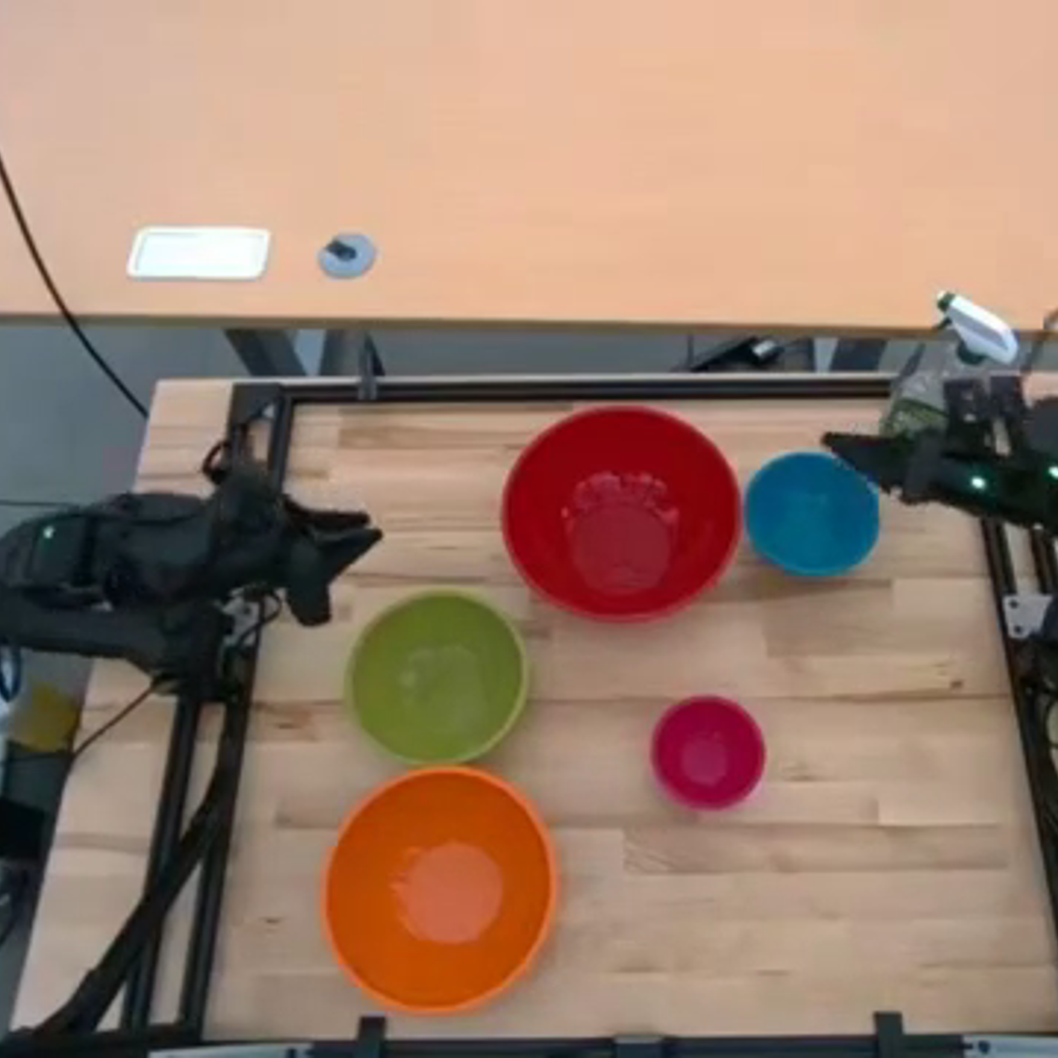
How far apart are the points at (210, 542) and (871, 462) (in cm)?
55.8
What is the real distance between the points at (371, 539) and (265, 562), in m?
0.093
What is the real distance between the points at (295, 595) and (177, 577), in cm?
8.7
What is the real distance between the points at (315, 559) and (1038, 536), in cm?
61.4
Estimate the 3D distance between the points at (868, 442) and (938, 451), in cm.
8.3
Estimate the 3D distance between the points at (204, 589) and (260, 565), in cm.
4.7
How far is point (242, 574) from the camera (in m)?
0.775
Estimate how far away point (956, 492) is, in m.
0.797
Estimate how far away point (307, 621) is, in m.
0.755
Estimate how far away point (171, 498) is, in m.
0.692
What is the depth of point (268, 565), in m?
0.785
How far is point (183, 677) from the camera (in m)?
0.908
